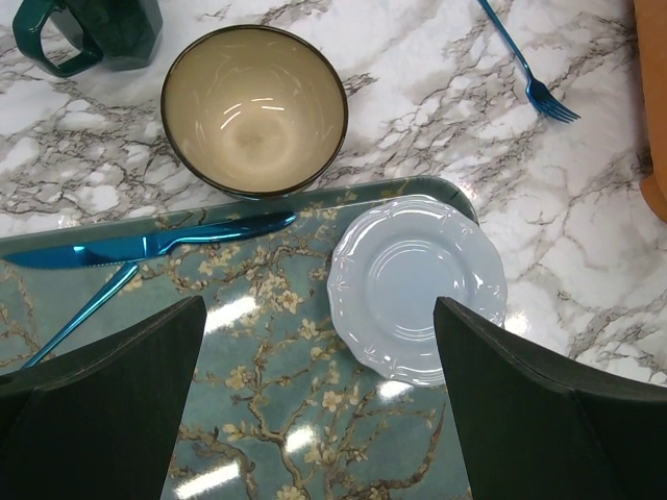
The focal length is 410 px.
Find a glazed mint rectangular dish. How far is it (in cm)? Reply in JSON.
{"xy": [288, 421], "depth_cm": 31.0}
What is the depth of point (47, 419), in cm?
7.0
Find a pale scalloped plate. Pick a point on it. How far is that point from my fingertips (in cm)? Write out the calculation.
Where the fingertips would meet: pixel (318, 306), depth ≈ 14.9 cm
Pale scalloped plate: pixel (411, 252), depth ≈ 33.7 cm
Forward = object depth − fingertip depth = 33.7 − 14.9 = 18.8 cm
Right of the fingertips ≈ 6.8 cm
Down from the fingertips ≈ -2.1 cm
Straight-line distance = √(forward² + right² + down²) = √(18.8² + 6.8² + (-2.1)²) = 20.1 cm
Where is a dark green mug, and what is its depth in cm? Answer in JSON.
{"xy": [115, 33], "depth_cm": 28.9}
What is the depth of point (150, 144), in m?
0.335
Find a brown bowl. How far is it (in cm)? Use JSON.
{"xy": [253, 106], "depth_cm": 33.3}
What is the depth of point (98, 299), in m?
0.304
